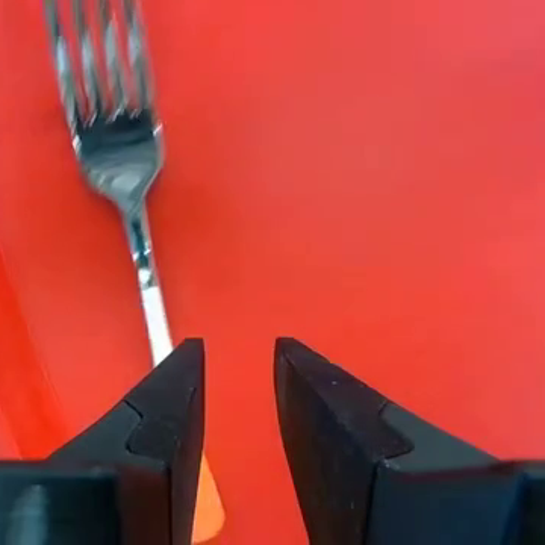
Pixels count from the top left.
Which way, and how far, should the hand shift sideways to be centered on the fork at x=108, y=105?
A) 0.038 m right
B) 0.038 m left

B

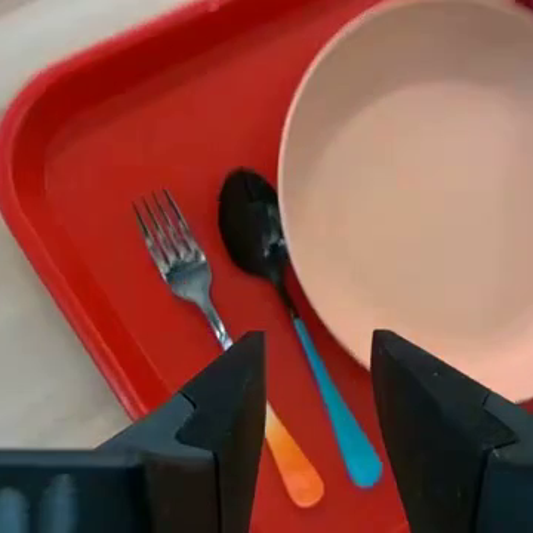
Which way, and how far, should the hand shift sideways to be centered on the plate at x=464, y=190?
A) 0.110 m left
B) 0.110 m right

B

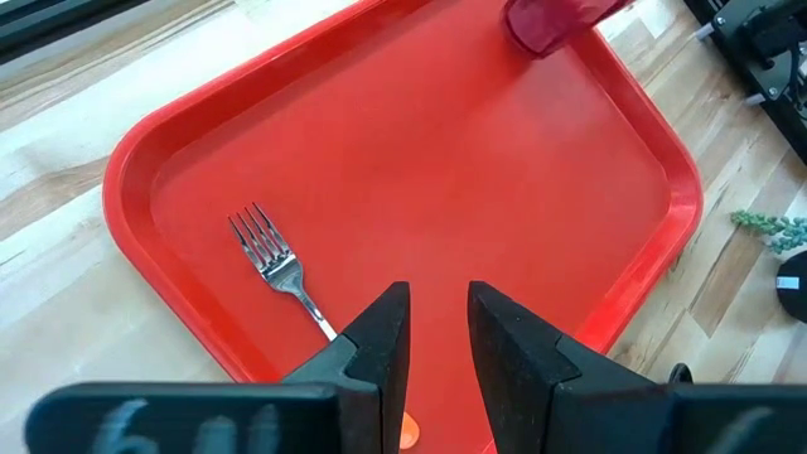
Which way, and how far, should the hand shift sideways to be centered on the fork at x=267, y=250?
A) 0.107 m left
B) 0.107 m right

A

